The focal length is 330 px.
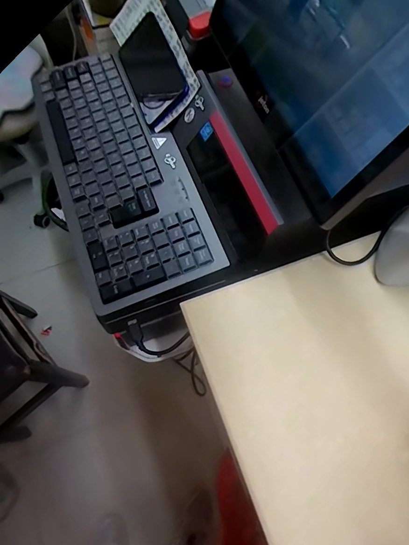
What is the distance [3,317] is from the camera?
1.007 metres

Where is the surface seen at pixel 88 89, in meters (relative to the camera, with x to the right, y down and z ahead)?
(-0.161, -0.252, 0.462)

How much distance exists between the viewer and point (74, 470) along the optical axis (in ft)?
3.470

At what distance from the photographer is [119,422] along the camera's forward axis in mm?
1101

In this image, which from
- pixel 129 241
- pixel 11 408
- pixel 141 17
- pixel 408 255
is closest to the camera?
pixel 408 255

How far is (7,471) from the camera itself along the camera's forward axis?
3.342 feet

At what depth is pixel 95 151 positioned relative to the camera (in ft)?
1.430

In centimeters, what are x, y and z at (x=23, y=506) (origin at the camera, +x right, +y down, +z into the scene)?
(-54.3, 70.3, 100.4)

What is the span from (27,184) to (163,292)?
45.40 inches

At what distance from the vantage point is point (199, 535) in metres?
0.920

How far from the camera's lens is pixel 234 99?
15.75 inches

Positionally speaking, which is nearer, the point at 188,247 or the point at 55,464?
the point at 188,247

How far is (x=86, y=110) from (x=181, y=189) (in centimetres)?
17.5

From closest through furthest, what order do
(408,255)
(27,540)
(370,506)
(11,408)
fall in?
(370,506) → (408,255) → (11,408) → (27,540)

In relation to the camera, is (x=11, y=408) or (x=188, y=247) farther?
(x=11, y=408)

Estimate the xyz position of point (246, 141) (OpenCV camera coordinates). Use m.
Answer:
(0.048, -0.148, 0.377)

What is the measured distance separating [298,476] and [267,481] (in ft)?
0.094

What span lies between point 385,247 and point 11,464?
1201mm

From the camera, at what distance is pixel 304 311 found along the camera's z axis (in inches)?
14.08

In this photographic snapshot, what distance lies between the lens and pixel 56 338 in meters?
1.223

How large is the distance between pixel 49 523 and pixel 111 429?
0.298 metres

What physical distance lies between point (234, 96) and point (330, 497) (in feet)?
1.413

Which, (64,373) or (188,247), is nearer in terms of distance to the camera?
(188,247)
